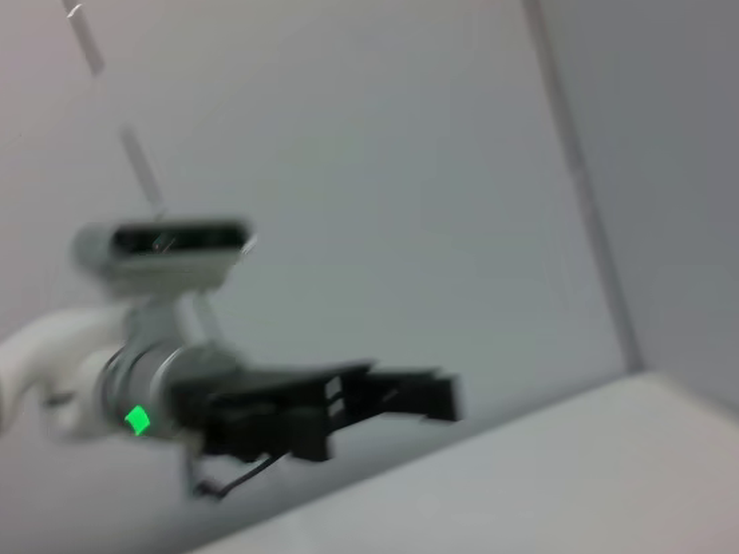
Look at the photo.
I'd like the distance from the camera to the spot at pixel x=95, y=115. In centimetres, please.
69.7
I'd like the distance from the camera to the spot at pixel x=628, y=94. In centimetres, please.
66.4
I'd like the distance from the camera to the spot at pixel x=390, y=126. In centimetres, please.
74.3
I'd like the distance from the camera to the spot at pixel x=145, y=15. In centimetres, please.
68.4
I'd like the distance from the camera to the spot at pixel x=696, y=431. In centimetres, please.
70.0
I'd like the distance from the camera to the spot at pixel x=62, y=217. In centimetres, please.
71.2
